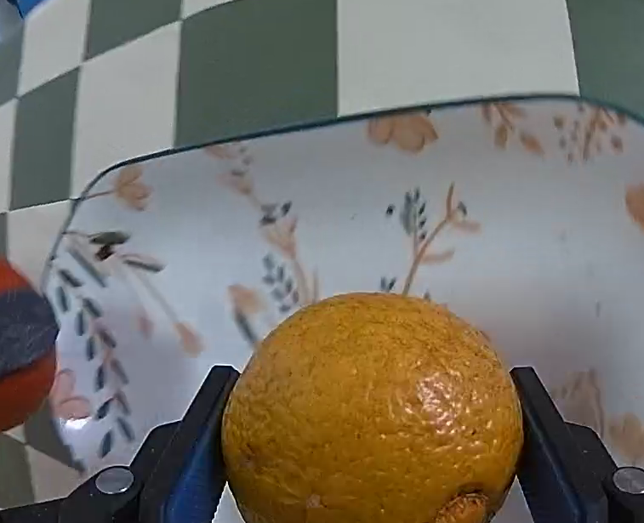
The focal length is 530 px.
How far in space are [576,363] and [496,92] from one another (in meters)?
0.085

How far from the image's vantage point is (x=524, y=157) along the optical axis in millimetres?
128

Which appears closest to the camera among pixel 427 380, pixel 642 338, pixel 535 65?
pixel 427 380

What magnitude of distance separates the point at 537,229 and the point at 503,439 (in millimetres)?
69

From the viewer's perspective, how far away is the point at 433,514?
80mm

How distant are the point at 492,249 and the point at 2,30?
1.071m

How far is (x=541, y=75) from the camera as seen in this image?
5.59 inches

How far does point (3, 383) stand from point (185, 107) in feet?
0.475

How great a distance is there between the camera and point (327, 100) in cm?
17.9

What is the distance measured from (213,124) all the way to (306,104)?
44 mm

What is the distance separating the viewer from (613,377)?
0.411ft

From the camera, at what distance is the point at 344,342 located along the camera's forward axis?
0.093m

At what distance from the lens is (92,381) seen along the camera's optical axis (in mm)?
223

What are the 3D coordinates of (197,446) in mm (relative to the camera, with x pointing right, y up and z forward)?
(-23, -34, 91)

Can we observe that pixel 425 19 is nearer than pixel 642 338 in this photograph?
No

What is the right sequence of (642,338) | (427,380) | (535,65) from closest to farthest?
(427,380)
(642,338)
(535,65)

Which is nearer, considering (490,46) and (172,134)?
(490,46)

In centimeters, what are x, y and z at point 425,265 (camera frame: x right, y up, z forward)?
(3.1, -0.1, 15.3)

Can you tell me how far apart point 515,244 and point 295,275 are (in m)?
0.074

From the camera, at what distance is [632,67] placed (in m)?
0.128

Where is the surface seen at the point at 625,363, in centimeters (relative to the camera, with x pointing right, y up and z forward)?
(8.2, -2.9, 12.4)

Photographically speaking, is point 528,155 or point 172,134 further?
point 172,134

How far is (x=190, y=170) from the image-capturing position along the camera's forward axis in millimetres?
178
